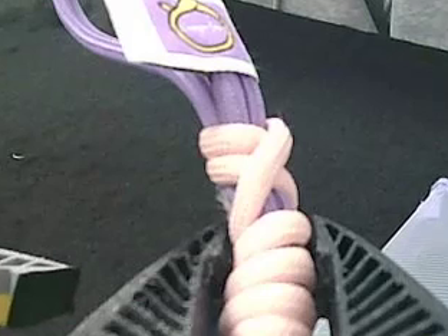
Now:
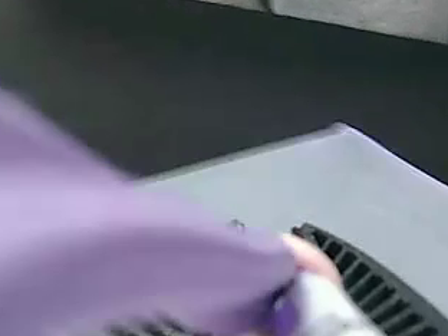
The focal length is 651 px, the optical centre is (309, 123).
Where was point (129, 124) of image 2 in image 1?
hidden
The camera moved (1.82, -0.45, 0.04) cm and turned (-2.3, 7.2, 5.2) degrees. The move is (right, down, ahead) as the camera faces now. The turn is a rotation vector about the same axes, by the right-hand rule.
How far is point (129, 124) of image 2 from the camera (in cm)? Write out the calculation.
In image 1: hidden, so can't triangulate
Estimated depth: about 38.1 cm
